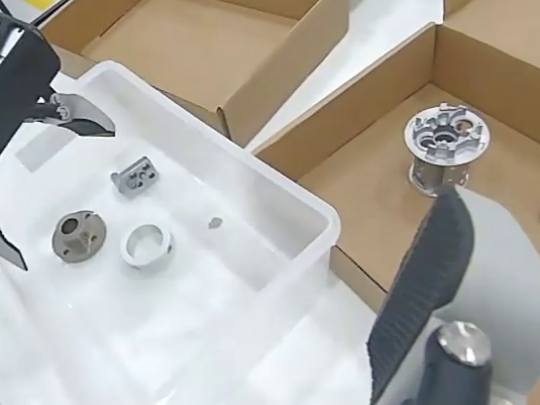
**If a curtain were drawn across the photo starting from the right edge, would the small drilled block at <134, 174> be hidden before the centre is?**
No

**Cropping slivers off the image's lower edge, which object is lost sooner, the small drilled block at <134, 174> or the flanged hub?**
The flanged hub

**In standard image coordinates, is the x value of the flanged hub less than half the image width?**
Yes

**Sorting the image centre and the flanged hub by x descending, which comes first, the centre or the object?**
The centre

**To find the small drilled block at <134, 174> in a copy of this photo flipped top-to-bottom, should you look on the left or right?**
Left

